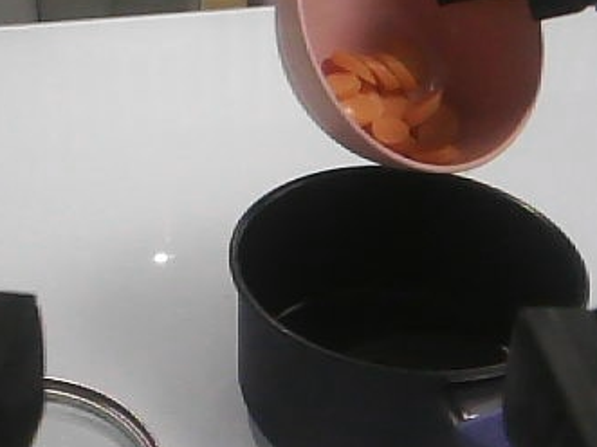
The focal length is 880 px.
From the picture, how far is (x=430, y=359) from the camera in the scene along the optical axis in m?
0.489

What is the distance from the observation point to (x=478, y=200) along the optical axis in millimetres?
472

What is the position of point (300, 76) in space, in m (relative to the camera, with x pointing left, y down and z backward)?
(-0.001, -0.059, -0.352)

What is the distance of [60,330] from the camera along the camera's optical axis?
50.5 centimetres

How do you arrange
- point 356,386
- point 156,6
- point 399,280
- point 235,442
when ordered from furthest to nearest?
point 156,6 > point 399,280 > point 235,442 > point 356,386

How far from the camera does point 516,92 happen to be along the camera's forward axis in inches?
15.63

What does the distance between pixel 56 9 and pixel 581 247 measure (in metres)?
0.988

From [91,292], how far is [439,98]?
24.4 centimetres

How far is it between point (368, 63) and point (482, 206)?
0.362 ft

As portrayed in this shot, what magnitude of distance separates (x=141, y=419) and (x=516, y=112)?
237 mm

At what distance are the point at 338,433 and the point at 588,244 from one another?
27.4cm

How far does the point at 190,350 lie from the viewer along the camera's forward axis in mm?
494

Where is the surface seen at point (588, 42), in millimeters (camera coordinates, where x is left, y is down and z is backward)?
(-299, -187, -908)

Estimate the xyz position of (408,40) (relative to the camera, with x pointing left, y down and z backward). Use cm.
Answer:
(-5.4, -8.9, -42.5)

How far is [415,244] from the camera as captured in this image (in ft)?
1.648

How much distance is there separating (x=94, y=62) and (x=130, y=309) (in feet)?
1.219

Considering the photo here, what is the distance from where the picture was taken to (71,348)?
0.492 metres

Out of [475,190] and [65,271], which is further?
[65,271]

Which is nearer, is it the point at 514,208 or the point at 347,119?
the point at 347,119

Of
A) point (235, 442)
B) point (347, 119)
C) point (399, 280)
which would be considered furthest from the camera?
point (399, 280)

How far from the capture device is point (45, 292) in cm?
53.2

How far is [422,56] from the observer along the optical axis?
42.6 centimetres

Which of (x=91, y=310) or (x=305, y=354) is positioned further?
(x=91, y=310)
